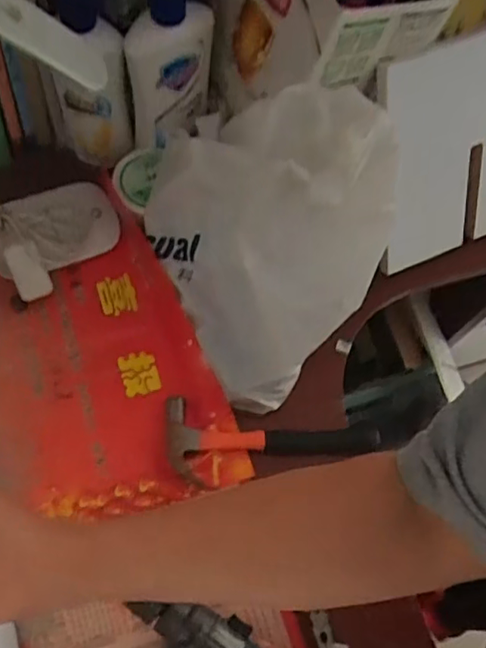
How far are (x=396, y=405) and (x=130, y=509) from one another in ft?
2.59

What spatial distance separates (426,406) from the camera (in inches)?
50.36

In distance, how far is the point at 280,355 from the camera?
2.035 ft

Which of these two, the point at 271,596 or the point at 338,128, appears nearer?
the point at 271,596

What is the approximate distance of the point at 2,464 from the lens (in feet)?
2.06

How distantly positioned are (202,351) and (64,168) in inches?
13.09

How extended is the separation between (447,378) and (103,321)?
2.567 ft

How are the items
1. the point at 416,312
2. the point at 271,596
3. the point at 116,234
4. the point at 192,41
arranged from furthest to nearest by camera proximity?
the point at 416,312, the point at 116,234, the point at 192,41, the point at 271,596

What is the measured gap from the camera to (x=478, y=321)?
114.9 cm

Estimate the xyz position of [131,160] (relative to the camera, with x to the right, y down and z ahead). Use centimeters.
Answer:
(-13.1, -18.9, 70.0)

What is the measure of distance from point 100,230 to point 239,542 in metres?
0.50

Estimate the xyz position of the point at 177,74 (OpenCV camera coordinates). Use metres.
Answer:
(-0.075, -0.277, 0.688)

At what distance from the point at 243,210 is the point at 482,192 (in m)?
0.33

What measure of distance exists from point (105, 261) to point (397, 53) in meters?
0.39

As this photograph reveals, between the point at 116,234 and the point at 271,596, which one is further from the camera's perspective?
the point at 116,234

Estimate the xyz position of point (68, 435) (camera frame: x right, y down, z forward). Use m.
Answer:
(-0.194, 0.123, 0.629)

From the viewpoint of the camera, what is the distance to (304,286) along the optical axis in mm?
618

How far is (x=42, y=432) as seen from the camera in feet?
2.07

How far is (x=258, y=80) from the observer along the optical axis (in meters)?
0.70

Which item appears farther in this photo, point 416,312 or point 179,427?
point 416,312

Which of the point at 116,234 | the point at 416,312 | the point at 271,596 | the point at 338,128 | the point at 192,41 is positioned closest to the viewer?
the point at 271,596

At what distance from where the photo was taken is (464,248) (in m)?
0.79

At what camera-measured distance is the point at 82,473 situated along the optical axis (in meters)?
0.62
